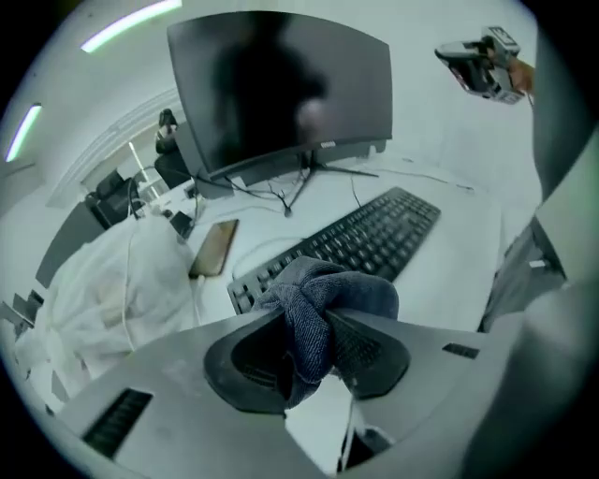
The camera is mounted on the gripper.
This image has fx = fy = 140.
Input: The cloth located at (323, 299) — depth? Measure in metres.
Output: It's roughly 0.092 metres from the lens.
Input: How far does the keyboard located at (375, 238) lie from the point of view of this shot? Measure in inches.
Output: About 8.4 inches.
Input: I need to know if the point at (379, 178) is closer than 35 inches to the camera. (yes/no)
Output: yes
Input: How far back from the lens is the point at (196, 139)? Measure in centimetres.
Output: Looks like 20.9 centimetres.
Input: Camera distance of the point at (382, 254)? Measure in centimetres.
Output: Around 19.2 centimetres.
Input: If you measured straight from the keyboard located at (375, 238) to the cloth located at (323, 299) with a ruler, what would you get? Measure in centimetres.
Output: Best guess: 16.8 centimetres.
